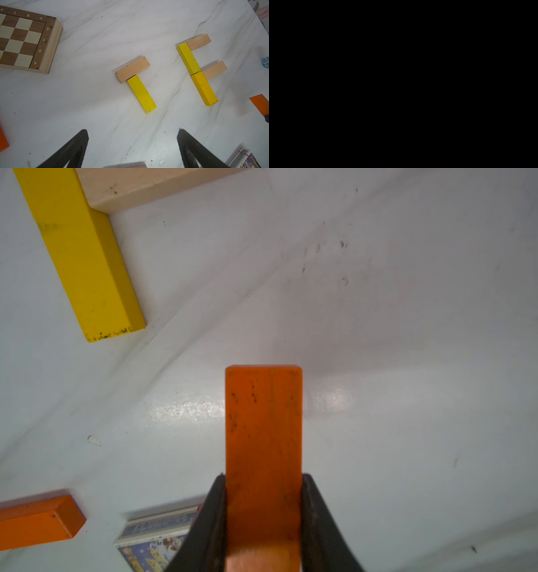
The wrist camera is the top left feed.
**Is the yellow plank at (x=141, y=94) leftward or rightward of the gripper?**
right

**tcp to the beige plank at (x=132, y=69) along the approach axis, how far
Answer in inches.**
6.3 in

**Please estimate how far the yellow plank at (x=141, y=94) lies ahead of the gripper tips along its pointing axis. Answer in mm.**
126 mm

